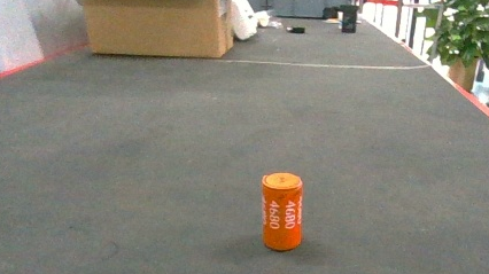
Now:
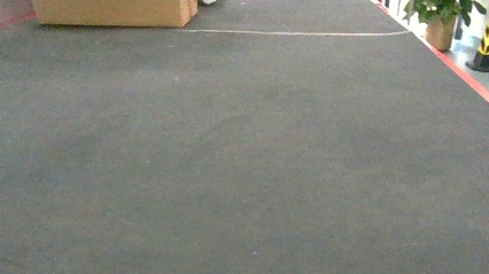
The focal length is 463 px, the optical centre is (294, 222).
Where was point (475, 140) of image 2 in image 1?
[484, 154]
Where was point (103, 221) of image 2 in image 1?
[154, 203]
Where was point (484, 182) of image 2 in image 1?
out of view
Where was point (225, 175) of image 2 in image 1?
[258, 174]
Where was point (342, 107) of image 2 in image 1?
[364, 125]
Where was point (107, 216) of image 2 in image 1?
[157, 199]
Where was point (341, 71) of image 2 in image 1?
[364, 97]
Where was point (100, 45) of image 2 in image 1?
[146, 70]
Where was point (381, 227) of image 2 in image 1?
[394, 217]
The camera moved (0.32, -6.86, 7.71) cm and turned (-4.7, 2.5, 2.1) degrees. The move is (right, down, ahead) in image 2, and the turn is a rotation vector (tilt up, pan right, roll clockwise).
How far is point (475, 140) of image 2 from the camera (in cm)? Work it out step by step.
In image 1: (484, 154)
Lens distortion: small
With the camera's turn undone = (484, 154) rotated by (4.7, -2.5, -2.1) degrees = (460, 110)
Shift in y = 110 - 140 = -30 px
Pixels from centre = 110 - 222 = -112 px
Depth = (focal length * move down - pixels from centre * move ahead) / shift = (463 * (-6.86) - (-112) * 7.71) / (-30) = (-3176.18 - (-863.52)) / (-30) = -2312.66 / (-30) = 77.1 cm
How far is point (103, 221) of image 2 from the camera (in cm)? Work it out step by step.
In image 1: (154, 203)
Lens distortion: small
With the camera's turn undone = (154, 203) rotated by (4.7, -2.5, -2.1) degrees = (129, 170)
Shift in y = 170 - 221 = -51 px
Pixels from centre = 170 - 222 = -52 px
Depth = (focal length * move down - pixels from centre * move ahead) / shift = (463 * (-6.86) - (-52) * 7.71) / (-51) = (-3176.18 - (-400.92)) / (-51) = -2775.26 / (-51) = 54.4 cm
